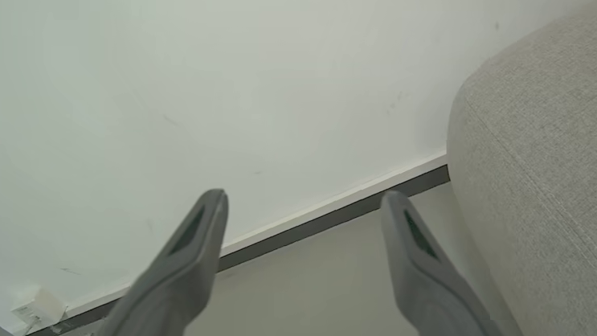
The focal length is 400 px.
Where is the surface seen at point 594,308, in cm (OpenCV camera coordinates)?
(16.8, 8.0, 21.0)

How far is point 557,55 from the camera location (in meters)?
0.330

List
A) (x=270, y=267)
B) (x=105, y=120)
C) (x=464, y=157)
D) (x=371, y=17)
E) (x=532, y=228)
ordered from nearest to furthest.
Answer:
1. (x=532, y=228)
2. (x=464, y=157)
3. (x=371, y=17)
4. (x=105, y=120)
5. (x=270, y=267)

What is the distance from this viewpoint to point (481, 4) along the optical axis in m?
0.599

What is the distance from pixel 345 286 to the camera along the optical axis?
2.365ft

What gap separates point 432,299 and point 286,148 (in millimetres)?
679

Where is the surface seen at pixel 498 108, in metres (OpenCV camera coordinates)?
(0.180, -0.053, 0.346)

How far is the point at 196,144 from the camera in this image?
0.746 metres

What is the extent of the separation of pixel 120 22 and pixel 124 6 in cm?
2.6

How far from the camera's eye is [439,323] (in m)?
0.070

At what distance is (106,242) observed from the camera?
890 mm

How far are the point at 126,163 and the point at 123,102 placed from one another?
13.1 centimetres

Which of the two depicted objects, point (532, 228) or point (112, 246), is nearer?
point (532, 228)

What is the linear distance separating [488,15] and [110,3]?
59.0 cm

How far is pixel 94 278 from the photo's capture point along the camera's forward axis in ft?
3.141

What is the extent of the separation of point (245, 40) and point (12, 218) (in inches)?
26.07

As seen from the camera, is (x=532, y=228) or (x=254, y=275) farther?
(x=254, y=275)

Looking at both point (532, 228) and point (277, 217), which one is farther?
point (277, 217)

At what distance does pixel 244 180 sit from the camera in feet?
2.591

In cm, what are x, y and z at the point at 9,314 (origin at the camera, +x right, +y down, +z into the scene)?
(-77.5, 39.3, 103.2)

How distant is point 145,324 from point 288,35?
610 millimetres

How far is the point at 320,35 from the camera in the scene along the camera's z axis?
63.1cm

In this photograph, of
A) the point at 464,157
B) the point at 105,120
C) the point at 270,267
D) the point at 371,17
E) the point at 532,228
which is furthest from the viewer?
the point at 270,267
